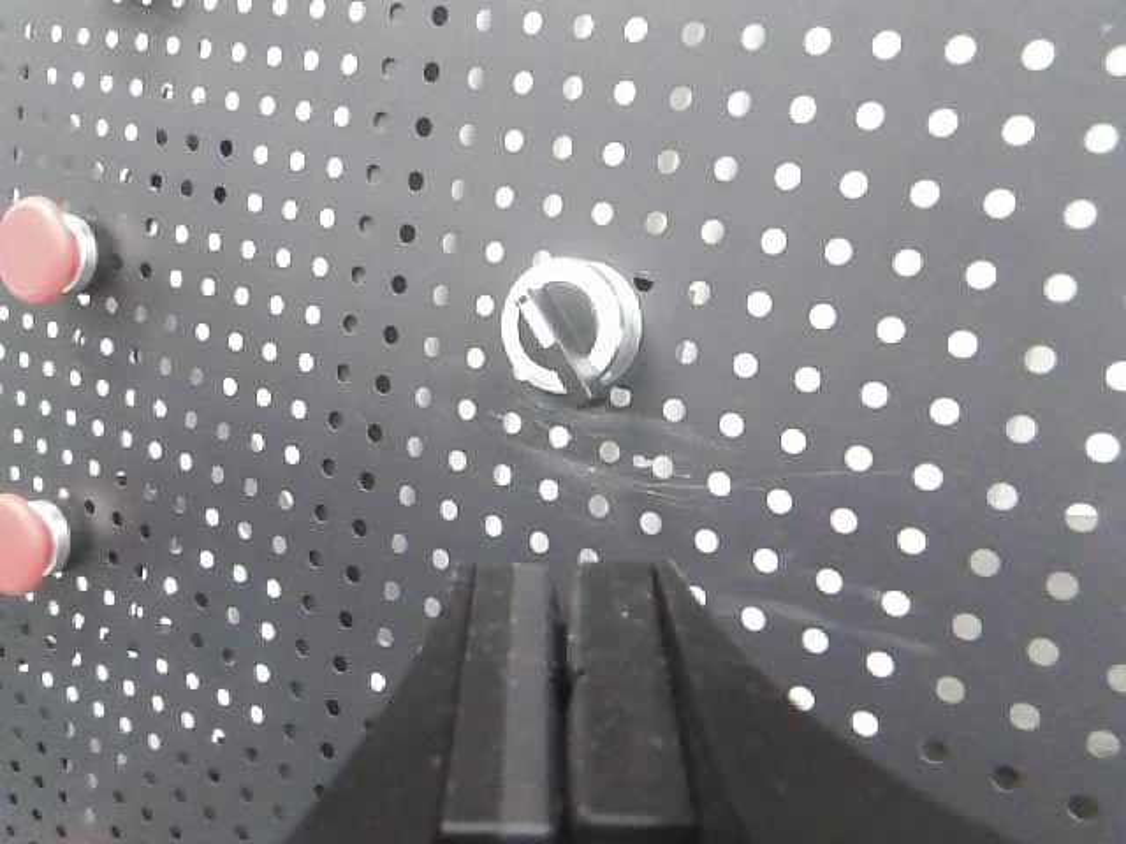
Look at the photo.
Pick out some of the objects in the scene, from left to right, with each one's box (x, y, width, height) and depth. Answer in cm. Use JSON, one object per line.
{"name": "red push button", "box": [0, 197, 97, 107], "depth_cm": 31.8}
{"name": "black perforated metal panel", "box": [0, 0, 1126, 844], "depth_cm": 22.1}

